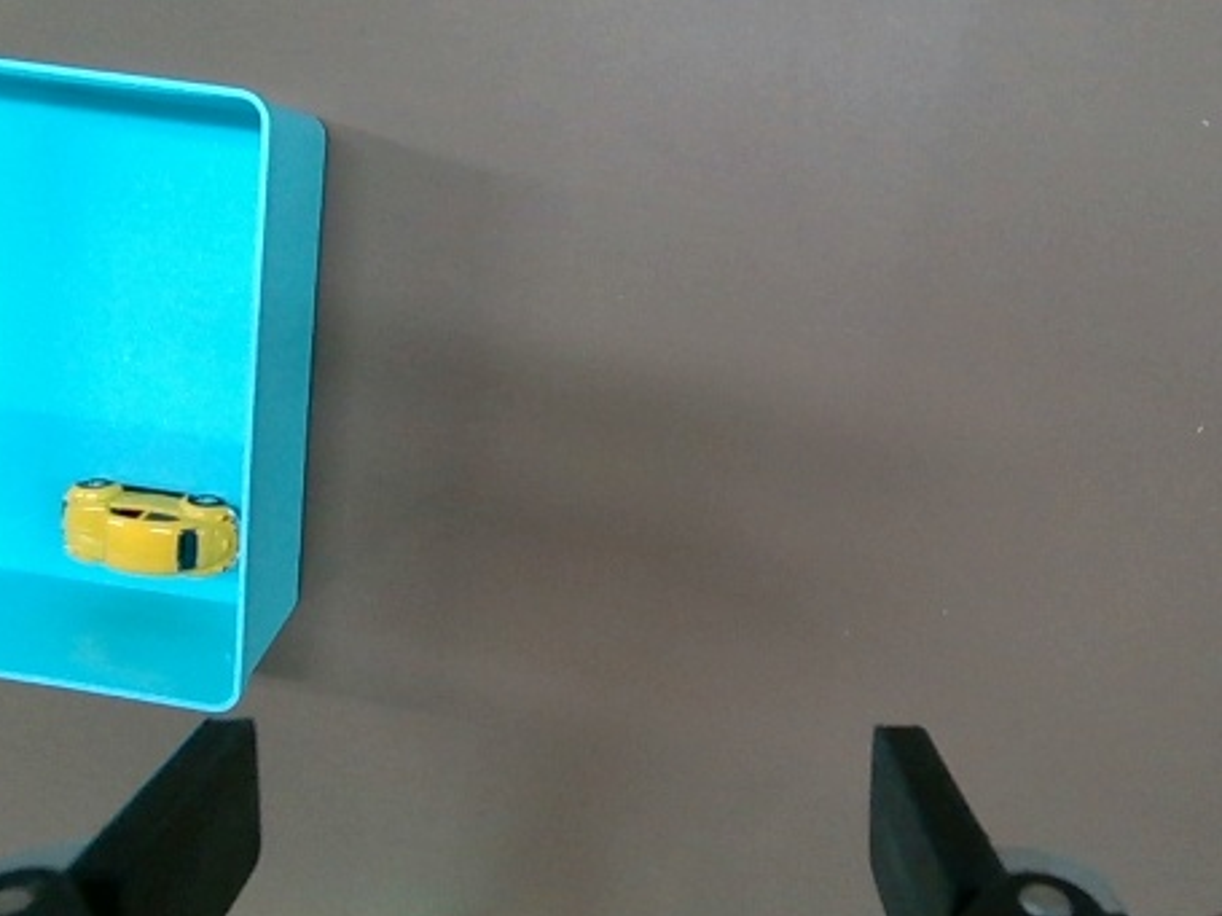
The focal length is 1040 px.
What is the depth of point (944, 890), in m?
0.114
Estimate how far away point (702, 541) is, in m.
0.619
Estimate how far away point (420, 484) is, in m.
0.624
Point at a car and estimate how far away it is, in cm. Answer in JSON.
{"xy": [122, 527], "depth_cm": 59.7}
